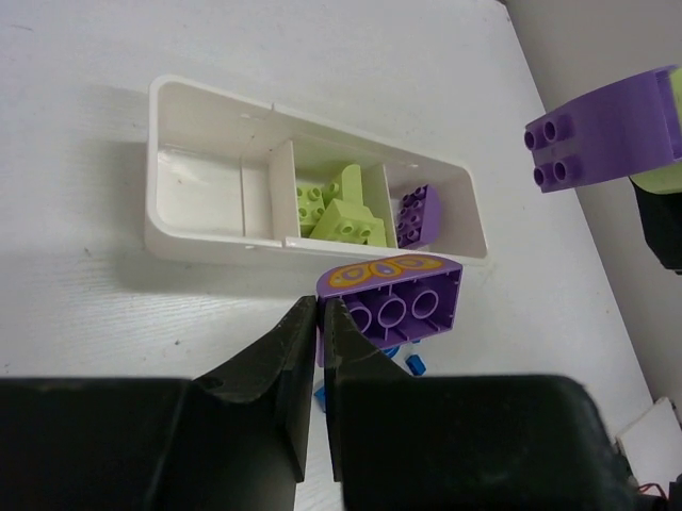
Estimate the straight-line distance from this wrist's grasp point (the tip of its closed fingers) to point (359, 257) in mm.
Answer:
131

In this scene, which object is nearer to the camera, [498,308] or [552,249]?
[498,308]

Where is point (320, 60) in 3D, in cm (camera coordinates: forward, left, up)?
(40.1, 2.2, 19.5)

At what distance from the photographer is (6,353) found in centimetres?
20.3

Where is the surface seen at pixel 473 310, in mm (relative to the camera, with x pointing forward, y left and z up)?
(423, -132, -50)

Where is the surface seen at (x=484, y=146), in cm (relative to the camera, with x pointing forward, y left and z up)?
(53.5, -18.2, 14.9)

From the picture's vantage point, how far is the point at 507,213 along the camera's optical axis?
51.7cm

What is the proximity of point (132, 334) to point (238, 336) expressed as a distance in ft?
0.208

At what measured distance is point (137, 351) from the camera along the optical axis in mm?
237

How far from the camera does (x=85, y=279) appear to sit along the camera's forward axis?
23.2 cm

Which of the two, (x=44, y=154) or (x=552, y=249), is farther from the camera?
(x=552, y=249)

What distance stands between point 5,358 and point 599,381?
23.68 inches

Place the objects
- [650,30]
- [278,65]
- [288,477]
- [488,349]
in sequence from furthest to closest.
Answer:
[650,30], [488,349], [278,65], [288,477]

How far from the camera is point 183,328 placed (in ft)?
0.837

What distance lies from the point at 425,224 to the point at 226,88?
0.646 ft

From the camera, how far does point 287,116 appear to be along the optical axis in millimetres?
273

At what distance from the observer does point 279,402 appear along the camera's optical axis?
67 mm

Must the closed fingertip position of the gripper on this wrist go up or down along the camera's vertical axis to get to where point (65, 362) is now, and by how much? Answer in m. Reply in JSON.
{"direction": "down", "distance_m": 0.037}

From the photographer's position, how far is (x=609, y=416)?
51.7 centimetres

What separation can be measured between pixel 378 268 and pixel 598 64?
71.4cm

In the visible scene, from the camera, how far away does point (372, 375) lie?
0.080 m

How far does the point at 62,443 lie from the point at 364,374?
57 mm

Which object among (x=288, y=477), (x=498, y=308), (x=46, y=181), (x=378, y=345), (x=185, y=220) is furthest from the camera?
(x=498, y=308)

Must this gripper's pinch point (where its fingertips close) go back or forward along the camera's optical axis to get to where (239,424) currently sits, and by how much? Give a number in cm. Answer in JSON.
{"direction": "back", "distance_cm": 10.4}

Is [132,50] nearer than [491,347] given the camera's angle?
Yes

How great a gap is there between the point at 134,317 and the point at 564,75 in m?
0.771

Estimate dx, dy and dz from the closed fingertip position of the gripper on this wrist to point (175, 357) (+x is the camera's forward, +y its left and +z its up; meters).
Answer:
(0.098, 0.094, -0.041)
